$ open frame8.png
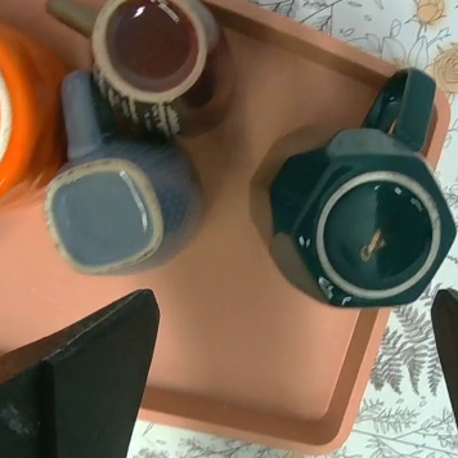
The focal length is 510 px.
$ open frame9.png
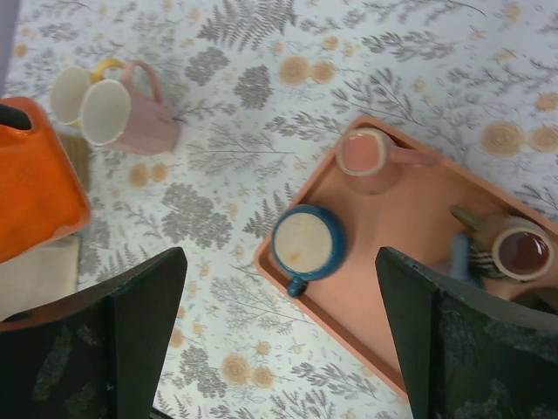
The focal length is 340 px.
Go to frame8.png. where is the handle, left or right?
right
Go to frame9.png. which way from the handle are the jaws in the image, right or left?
right
